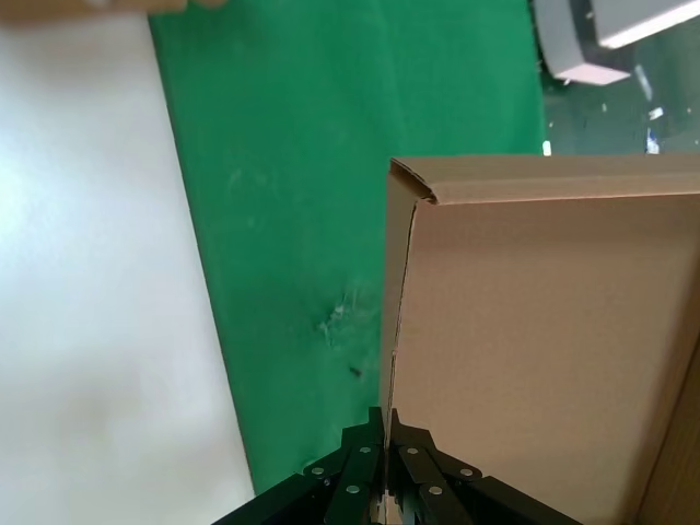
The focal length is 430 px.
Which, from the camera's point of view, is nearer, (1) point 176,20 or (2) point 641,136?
(1) point 176,20

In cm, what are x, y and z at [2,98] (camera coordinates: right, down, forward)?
(-22.3, -10.6, 27.0)

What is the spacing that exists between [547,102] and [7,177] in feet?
7.85

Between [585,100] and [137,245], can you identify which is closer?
[137,245]

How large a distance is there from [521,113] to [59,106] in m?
0.59

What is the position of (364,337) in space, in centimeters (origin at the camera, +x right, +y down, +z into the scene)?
(1.3, 7.4, 43.8)

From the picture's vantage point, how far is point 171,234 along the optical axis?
33.2cm

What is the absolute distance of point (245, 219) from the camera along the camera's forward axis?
36.8 centimetres

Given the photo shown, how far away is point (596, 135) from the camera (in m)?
2.54

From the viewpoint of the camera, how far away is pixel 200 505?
33.0 cm

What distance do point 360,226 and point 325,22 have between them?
0.696ft

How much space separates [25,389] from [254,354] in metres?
0.16

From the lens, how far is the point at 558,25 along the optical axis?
1.89m

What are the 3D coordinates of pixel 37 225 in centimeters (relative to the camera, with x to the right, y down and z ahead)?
(-20.6, -2.6, 27.8)

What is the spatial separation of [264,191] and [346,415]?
227mm

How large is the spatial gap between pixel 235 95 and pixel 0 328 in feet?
0.81

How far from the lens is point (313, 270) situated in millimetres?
406

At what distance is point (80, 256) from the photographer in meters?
0.29

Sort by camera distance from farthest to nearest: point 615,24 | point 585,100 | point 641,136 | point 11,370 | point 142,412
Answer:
point 641,136 → point 585,100 → point 615,24 → point 142,412 → point 11,370

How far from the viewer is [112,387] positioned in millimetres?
298

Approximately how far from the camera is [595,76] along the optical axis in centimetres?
211.2

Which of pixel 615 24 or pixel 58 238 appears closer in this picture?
pixel 58 238

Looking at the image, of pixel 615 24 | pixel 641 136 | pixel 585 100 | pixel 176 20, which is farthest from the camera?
pixel 641 136
